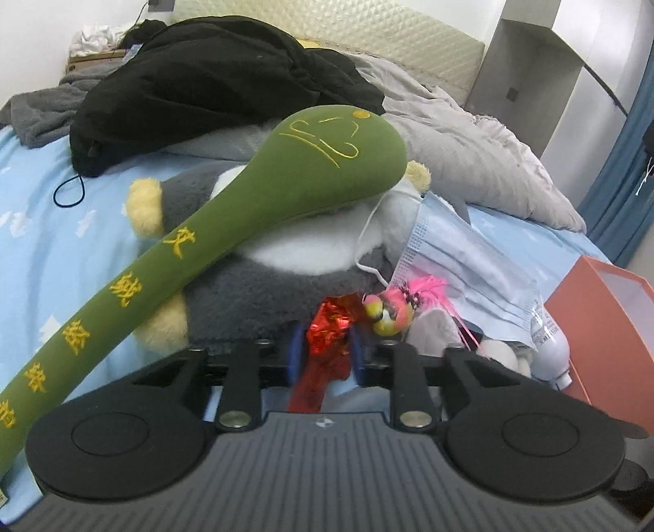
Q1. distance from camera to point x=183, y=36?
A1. about 330 millimetres

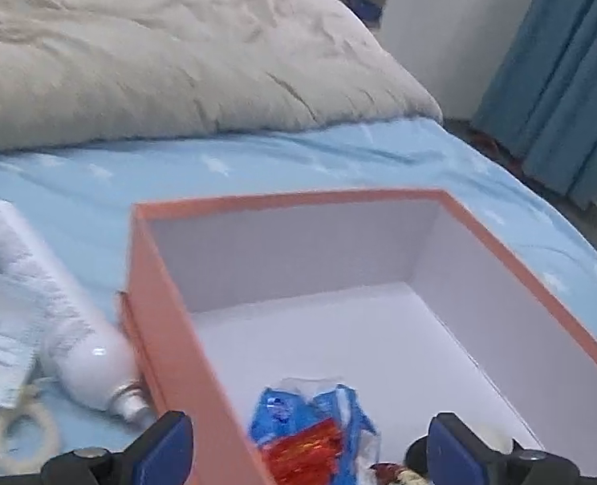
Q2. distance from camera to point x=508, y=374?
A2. about 512 millimetres

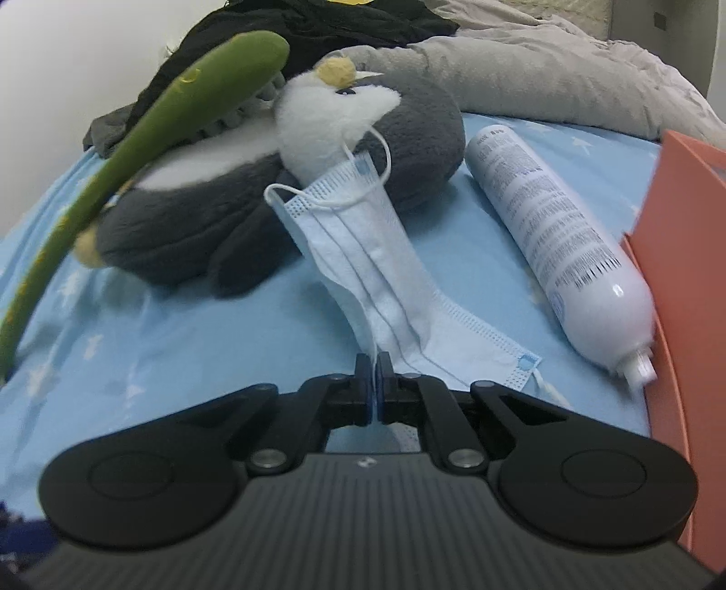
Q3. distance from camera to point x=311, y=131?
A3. about 194 millimetres

